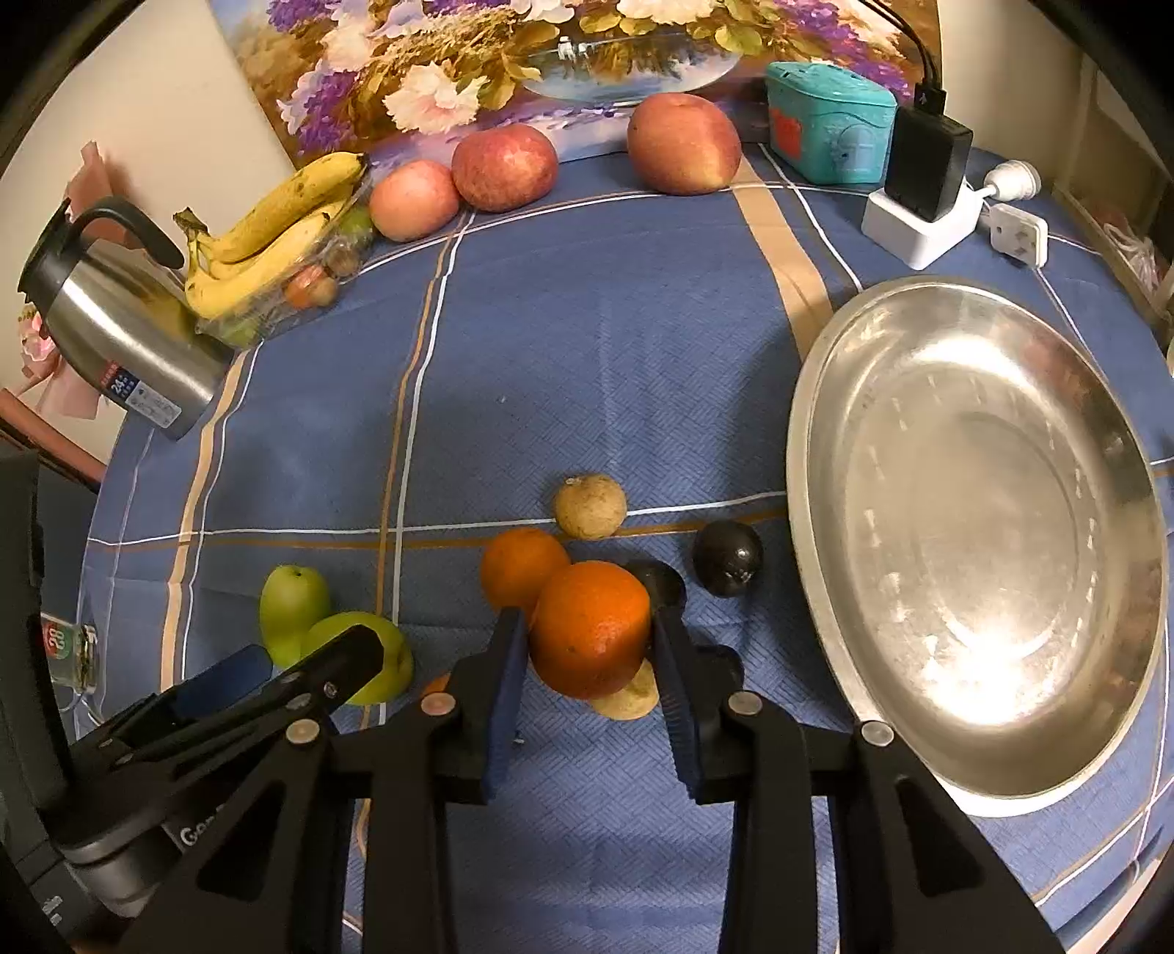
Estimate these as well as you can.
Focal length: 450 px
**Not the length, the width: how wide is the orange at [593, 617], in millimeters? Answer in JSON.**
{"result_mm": 31}

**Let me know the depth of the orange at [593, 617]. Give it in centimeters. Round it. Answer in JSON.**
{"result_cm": 11}

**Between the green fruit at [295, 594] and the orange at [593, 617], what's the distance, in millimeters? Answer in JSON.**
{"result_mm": 143}

